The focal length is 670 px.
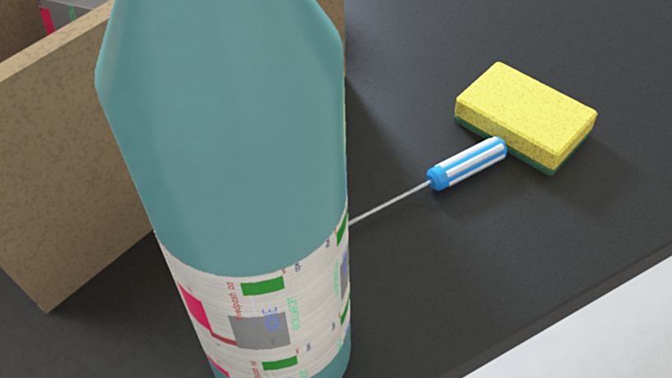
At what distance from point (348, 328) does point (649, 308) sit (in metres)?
1.250

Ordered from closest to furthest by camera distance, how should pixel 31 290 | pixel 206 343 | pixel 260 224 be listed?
pixel 260 224
pixel 206 343
pixel 31 290

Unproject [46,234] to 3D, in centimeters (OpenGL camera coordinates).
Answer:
(-17.4, -2.8, -40.2)

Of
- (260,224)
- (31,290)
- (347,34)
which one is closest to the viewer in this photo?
(260,224)

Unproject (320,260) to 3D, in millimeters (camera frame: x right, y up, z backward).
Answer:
(-7, -31, -287)

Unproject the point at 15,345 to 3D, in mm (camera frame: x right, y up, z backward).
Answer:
(-204, -99, -425)

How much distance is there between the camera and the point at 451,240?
0.465m

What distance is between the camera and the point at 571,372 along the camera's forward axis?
1342 millimetres

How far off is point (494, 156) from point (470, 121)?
1.61 inches

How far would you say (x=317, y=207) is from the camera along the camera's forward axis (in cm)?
25.9

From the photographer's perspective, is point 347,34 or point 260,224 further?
point 347,34

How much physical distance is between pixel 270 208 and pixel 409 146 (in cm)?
29.6

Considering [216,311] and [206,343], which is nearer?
[216,311]

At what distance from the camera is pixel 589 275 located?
0.444 m

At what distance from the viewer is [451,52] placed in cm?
59.1

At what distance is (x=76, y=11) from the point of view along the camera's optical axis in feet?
1.583

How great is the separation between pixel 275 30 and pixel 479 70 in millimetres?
399

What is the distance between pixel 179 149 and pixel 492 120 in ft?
1.114

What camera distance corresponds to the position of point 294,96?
214mm

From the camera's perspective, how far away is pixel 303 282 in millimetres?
289

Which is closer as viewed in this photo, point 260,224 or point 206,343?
point 260,224

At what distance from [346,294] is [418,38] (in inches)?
12.92

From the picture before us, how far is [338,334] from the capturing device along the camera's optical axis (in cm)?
35.7
